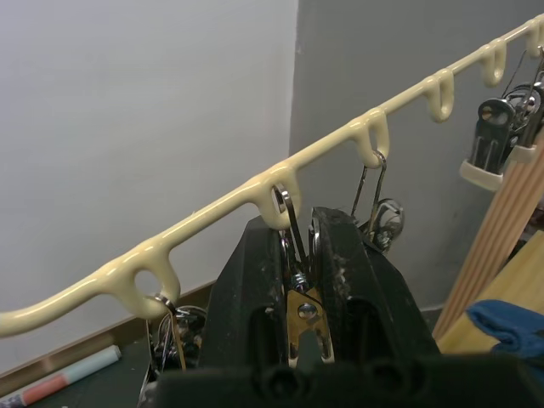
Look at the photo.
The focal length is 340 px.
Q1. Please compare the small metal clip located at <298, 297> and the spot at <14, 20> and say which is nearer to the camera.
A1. the small metal clip located at <298, 297>

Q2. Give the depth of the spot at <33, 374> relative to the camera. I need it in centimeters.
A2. 84.5 centimeters

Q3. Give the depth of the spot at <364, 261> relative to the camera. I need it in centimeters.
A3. 7.1 centimeters

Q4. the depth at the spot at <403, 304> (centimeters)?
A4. 6.4 centimeters

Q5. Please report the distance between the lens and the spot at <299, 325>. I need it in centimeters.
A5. 8.8 centimeters

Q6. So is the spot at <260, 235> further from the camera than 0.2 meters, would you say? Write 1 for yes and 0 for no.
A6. 0

